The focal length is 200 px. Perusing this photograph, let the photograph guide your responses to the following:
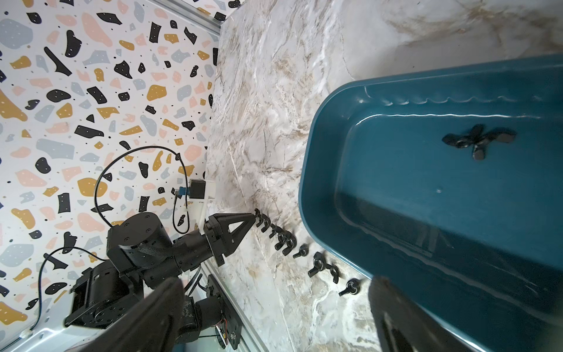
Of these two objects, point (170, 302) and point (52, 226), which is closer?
point (170, 302)

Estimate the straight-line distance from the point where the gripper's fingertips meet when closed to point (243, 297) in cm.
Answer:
43.7

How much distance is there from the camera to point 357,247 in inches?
8.33

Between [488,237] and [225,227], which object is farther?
[225,227]

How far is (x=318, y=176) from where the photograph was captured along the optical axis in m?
0.253

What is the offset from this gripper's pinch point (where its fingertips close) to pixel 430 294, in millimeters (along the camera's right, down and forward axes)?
(121, 38, 61)

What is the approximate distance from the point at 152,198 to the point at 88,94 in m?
0.326

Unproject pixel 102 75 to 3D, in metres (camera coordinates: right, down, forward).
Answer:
(-0.486, -0.258, 0.548)

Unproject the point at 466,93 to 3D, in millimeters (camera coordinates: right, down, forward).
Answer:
(150, -60, 156)

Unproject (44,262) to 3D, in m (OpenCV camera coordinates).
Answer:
(-0.651, 0.228, 0.551)

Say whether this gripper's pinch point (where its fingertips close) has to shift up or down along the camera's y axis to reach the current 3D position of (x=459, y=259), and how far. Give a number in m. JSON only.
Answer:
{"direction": "down", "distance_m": 0.020}

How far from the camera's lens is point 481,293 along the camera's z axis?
16.2 cm

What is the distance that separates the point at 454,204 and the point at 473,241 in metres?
0.031

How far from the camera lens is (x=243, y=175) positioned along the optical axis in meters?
0.487

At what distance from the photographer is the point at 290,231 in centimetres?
35.2

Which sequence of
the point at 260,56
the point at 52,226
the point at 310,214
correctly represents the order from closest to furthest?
the point at 310,214 → the point at 260,56 → the point at 52,226

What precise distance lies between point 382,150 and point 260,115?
0.285 metres

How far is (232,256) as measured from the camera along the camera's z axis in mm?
516

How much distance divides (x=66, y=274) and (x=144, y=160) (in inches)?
14.89

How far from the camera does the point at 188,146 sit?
2.348 feet

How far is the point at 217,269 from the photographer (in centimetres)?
58.6

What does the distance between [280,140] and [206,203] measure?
41.5cm

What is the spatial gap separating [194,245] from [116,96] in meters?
0.520

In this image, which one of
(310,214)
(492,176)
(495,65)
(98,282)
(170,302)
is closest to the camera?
(170,302)

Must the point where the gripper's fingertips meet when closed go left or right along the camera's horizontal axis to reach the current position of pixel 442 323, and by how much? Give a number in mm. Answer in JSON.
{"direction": "right", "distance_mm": 112}

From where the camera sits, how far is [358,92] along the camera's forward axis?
0.670 feet
